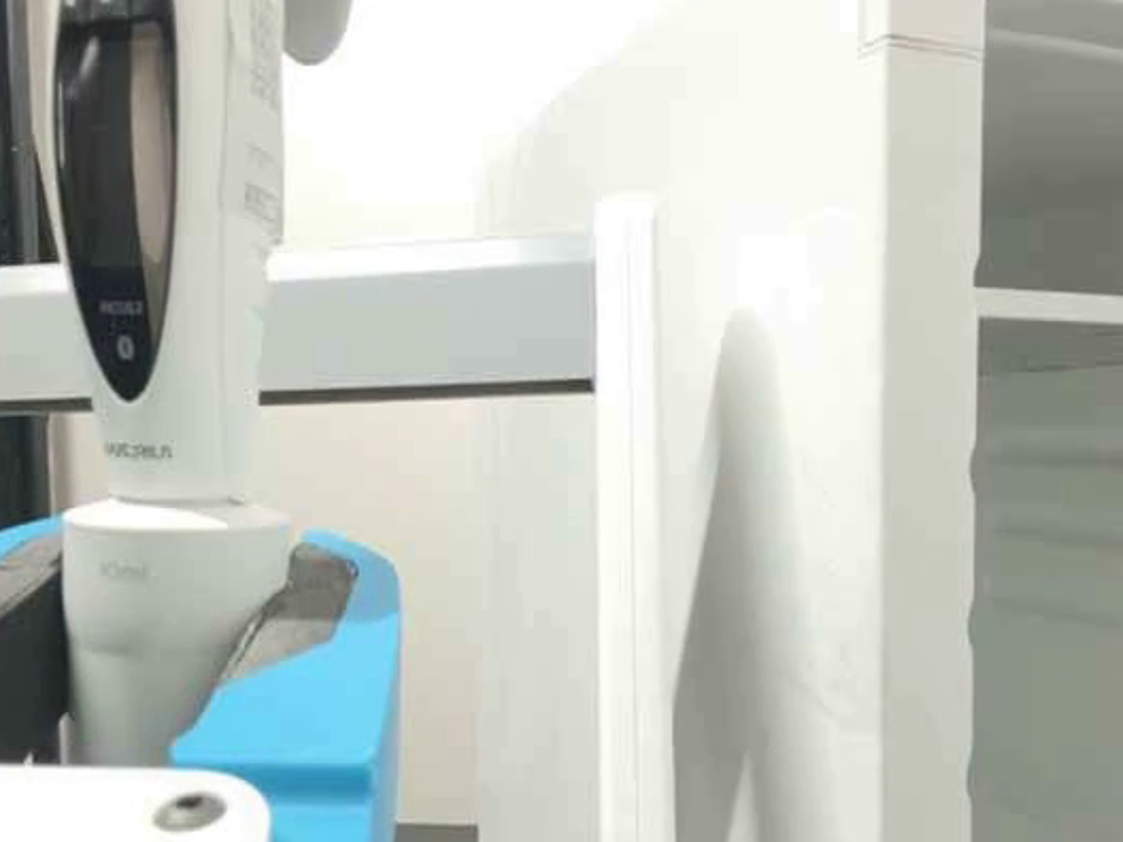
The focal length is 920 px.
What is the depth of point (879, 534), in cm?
25.7
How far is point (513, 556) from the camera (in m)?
0.518
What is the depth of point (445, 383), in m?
0.295
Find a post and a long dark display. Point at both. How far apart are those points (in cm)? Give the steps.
Post: at (632, 583), depth ≈ 26.6 cm
Long dark display: at (124, 196), depth ≈ 10.1 cm
Offset across the image ≈ 10.1 cm
Depth offset = 26.6 - 10.1 = 16.5 cm
Straight-line distance = √(offset across the image² + depth offset²) = √(10.1² + 16.5²) = 19.3 cm
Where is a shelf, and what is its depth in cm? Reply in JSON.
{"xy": [1081, 307], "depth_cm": 30.0}
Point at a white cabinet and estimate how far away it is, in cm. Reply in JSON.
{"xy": [770, 498], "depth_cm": 29.7}
